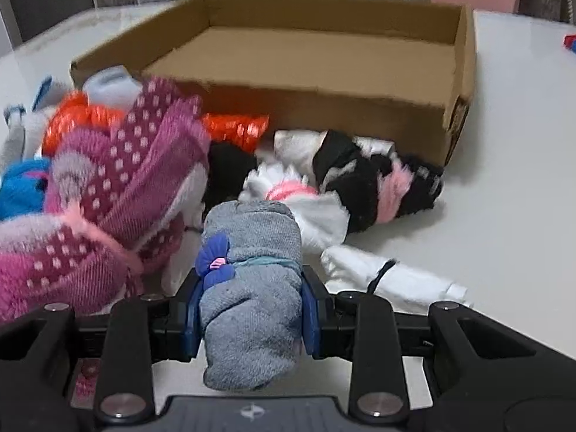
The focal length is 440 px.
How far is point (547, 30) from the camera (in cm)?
44.5
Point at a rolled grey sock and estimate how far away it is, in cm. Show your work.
Location: (251, 282)
Edge pixels: (203, 296), (300, 294)
Size in the image = √((300 - 203)² + (296 - 294)²) = 97 px
True size ≈ 2.7 cm
Distance from the camera = focal length × true size / size in the image = 440 × 2.7 / 97 = 12.2 cm
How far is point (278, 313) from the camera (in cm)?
11.3
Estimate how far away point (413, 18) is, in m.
0.404
